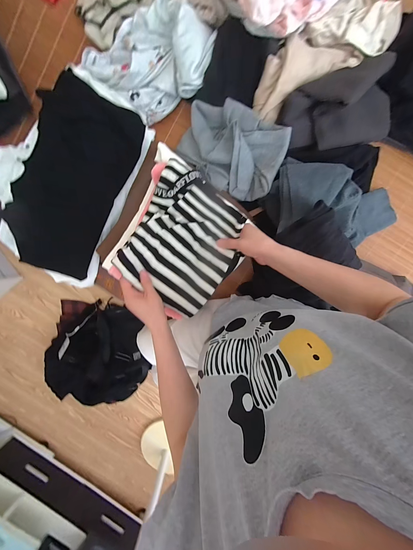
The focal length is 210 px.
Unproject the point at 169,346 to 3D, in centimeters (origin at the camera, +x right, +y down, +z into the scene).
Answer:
(-7.5, 14.3, 42.6)

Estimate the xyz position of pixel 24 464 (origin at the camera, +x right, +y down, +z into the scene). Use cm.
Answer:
(-87.7, 91.3, 102.8)

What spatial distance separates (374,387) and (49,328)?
1362mm

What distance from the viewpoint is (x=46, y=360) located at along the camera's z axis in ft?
3.401

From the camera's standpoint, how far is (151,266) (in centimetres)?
46.1

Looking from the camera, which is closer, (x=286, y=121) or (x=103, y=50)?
(x=286, y=121)

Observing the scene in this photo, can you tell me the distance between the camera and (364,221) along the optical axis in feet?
1.724

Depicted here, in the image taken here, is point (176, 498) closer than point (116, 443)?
Yes

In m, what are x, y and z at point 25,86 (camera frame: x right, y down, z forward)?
(-0.523, -0.546, 0.618)

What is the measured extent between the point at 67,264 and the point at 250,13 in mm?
682

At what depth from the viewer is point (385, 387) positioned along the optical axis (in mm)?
180

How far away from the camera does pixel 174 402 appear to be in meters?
0.399

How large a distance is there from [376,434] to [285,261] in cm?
27.8

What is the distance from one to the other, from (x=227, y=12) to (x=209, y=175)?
1.082 feet

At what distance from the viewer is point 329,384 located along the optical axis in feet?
0.689

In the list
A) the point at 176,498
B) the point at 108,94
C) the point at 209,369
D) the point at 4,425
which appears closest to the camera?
the point at 176,498

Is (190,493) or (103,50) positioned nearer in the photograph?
(190,493)

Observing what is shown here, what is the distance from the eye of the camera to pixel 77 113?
526mm

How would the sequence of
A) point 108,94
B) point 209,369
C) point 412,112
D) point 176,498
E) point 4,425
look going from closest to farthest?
point 176,498
point 209,369
point 412,112
point 108,94
point 4,425

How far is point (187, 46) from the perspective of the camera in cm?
47.4

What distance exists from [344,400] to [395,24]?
2.632ft

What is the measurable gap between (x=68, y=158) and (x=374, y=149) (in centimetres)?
74.1

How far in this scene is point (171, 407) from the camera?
1.301 feet
